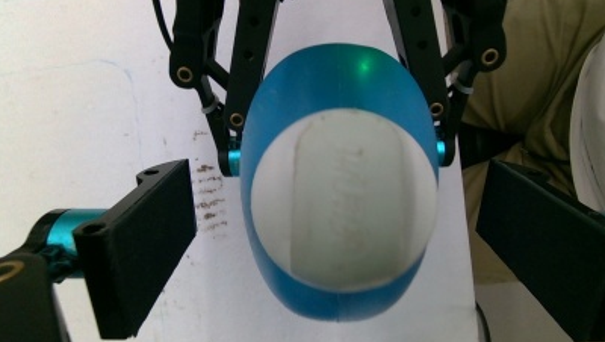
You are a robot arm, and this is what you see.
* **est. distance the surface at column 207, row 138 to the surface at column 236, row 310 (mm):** 165
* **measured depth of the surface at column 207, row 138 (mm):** 309
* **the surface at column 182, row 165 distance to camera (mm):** 97
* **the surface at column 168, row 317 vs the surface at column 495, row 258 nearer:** surface at column 168, row 317
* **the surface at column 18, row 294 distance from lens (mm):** 56
